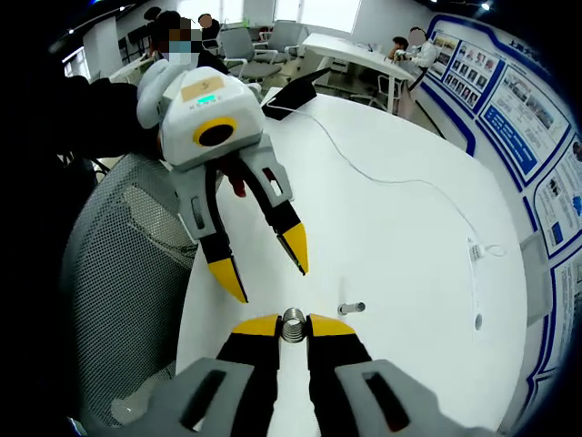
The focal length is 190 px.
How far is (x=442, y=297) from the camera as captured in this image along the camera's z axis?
265 mm

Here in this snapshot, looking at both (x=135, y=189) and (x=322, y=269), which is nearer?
(x=135, y=189)

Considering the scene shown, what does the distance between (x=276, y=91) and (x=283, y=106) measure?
16.5 centimetres

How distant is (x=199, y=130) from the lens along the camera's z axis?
0.289 ft

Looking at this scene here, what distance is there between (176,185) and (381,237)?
305 millimetres

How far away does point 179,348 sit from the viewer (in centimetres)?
19.1

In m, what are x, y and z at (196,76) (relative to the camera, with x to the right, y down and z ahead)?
(-0.059, -0.089, 0.078)

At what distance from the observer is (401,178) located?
38.4 cm

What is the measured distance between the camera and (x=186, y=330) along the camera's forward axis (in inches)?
8.08

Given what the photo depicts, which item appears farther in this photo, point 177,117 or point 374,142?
point 374,142

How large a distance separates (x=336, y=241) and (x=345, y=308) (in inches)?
4.12

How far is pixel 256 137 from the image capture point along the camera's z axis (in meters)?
0.137

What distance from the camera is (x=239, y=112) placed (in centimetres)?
9.3

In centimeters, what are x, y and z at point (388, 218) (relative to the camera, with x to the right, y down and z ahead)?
(17.5, -1.2, 32.6)

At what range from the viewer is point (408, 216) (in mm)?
337

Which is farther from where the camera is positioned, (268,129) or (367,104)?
(367,104)

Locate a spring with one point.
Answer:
(292,325)

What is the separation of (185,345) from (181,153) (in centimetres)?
24.3
